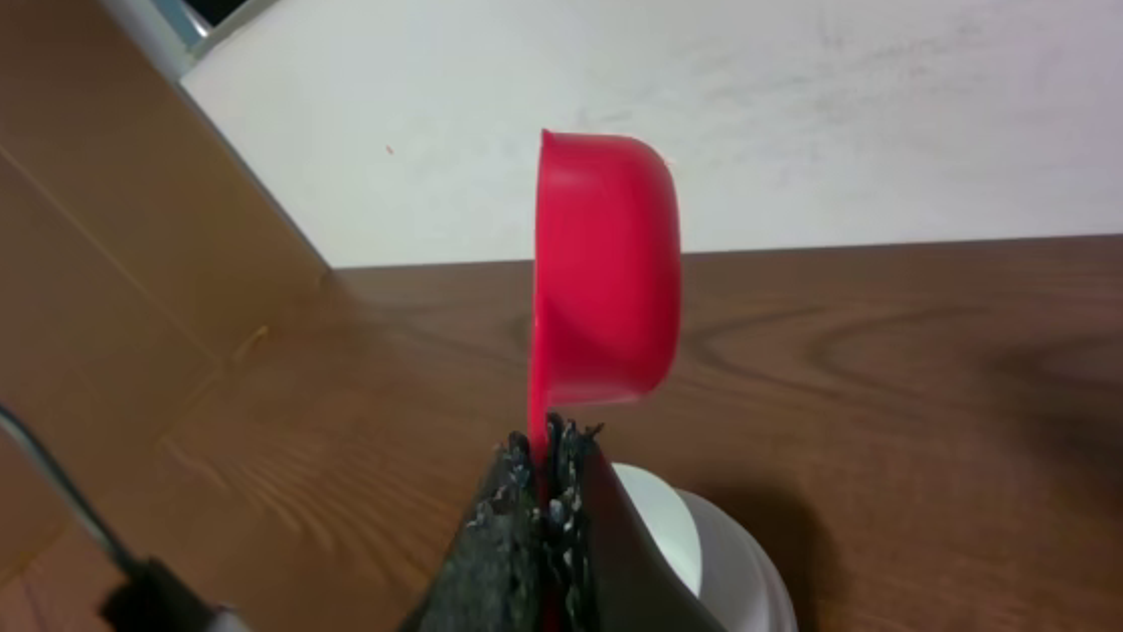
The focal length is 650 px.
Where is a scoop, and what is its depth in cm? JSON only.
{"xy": [604, 302], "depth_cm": 9.5}
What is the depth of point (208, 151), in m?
0.961
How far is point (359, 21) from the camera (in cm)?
62.7
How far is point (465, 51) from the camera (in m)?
0.573
